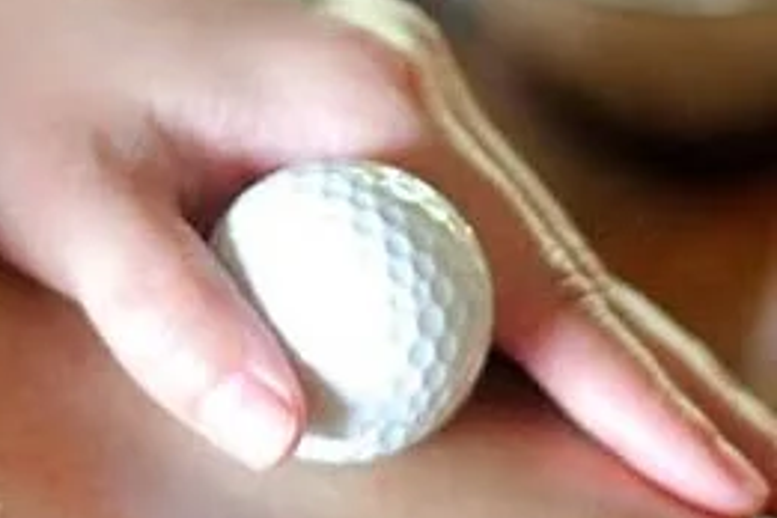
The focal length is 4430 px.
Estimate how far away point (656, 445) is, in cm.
66.8
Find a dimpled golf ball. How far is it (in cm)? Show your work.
Location: (364, 299)
Endpoints: (299, 165), (427, 436)
Size in the image = sqrt((427 - 299)**2 + (436 - 165)**2) = 300 px
Physical size ~ 4.4 cm
Distance from the camera = focal length * physical size / size in the image = 4430 * 4.4 / 300 = 65.0 cm
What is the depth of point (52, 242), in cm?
66.9
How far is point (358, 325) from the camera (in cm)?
64.1
